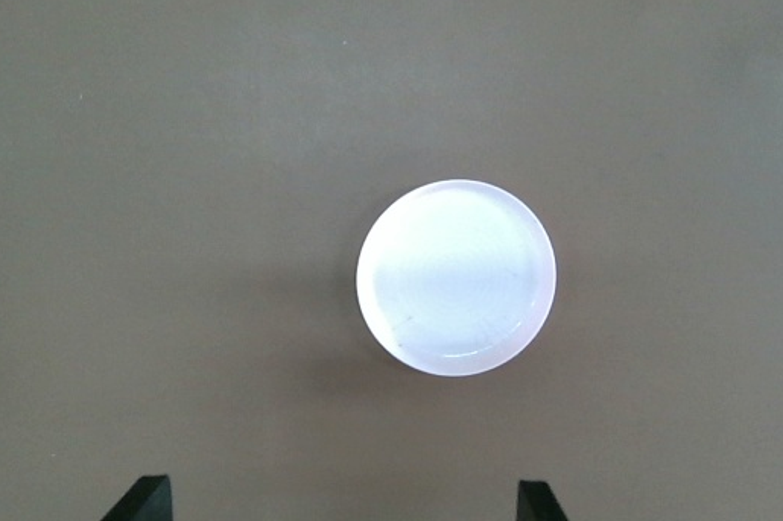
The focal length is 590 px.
sensor-to-white round plate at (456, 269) distance = 554 mm.
the white round plate left or right of hand = Right.
